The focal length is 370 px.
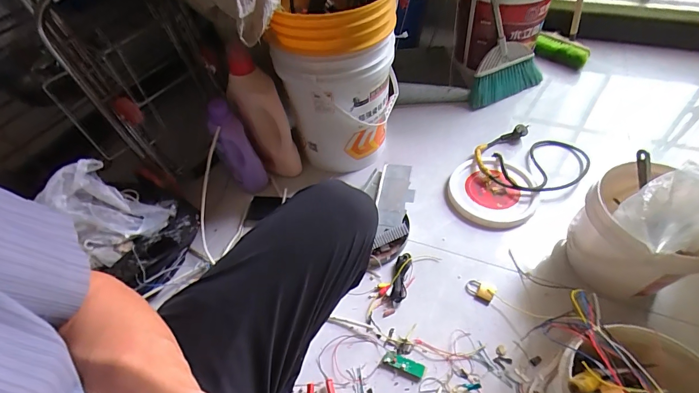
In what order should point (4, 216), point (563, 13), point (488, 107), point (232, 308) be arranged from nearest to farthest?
point (4, 216), point (232, 308), point (488, 107), point (563, 13)

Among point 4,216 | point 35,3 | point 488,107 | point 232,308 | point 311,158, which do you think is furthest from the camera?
point 488,107

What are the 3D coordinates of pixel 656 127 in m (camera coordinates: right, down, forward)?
(1.348, -0.305, 1.608)

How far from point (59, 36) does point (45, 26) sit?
0.083 ft

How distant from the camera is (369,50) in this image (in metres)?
0.812

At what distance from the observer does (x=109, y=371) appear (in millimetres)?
268

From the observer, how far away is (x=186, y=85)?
91.3 centimetres

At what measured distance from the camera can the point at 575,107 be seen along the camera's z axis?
5.337 feet

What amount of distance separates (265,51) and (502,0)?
77.2 cm

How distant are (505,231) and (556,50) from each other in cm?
89.2

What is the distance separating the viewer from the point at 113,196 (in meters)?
0.791

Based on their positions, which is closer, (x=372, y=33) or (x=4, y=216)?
(x=4, y=216)

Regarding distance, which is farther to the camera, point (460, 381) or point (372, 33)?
point (372, 33)

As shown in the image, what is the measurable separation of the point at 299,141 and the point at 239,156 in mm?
187

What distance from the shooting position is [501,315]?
77.9 centimetres

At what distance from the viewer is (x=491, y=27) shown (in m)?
1.255

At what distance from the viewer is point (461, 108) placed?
124.3 cm

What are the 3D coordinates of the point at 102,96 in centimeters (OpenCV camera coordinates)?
(-54.3, -22.0, 80.5)

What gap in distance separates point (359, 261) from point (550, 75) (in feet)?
4.699

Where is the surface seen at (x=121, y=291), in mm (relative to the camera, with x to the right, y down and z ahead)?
(-204, 85, 327)

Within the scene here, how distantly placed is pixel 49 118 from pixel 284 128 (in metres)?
0.517

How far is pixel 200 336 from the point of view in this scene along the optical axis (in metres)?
0.388

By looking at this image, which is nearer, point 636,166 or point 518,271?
point 636,166
